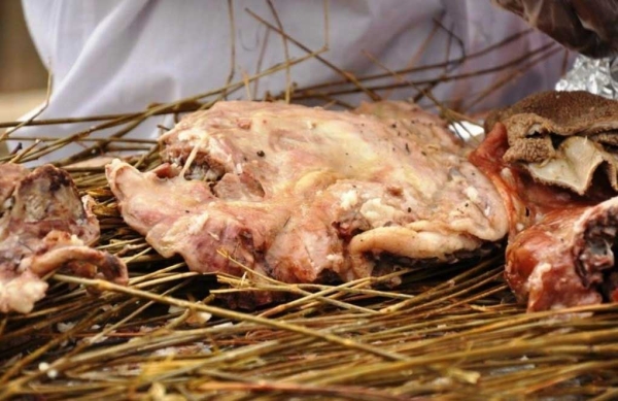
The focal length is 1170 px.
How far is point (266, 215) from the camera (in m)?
0.96
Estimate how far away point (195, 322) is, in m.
0.91
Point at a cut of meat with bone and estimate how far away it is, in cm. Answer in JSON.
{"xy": [311, 192], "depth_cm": 99.9}
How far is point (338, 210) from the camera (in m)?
0.98
